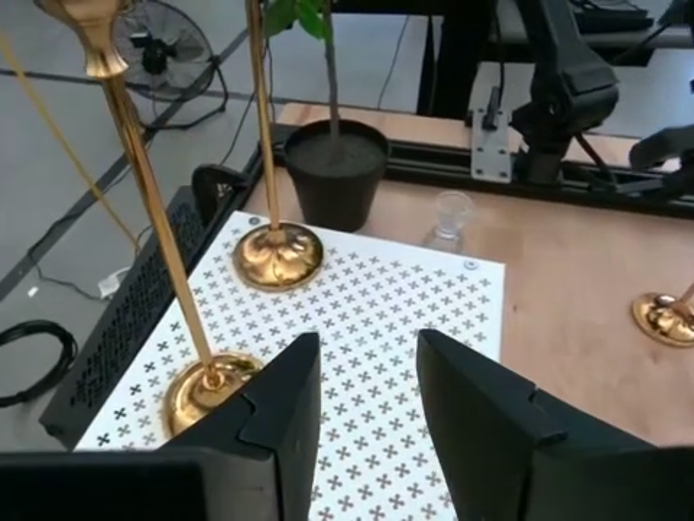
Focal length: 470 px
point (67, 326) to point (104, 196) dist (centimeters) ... 70
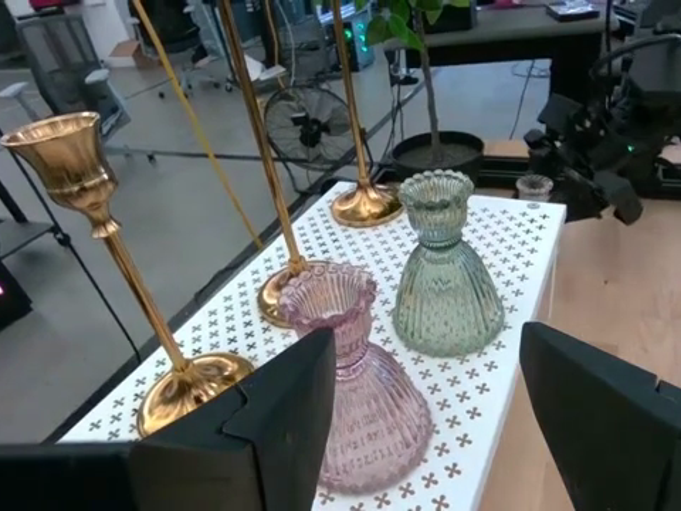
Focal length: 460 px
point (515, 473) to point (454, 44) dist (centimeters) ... 85
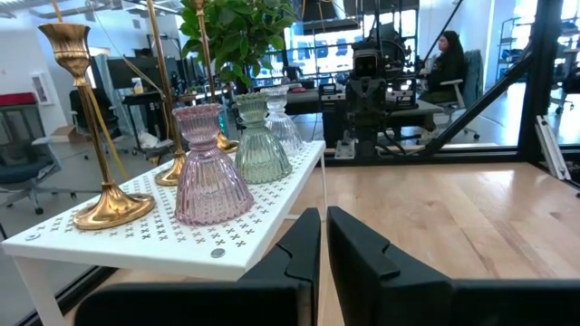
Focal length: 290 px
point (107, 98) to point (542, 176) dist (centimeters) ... 532
